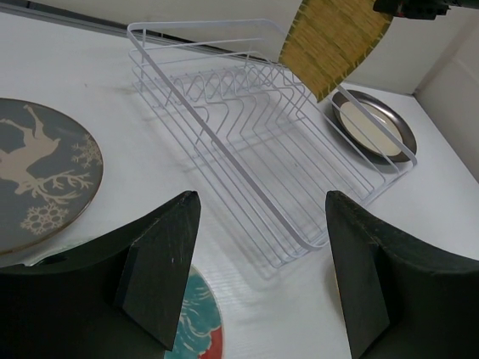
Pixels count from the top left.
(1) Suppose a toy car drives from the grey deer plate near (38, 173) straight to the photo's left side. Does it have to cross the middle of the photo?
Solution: no
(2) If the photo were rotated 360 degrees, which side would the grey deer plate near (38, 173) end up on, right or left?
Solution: left
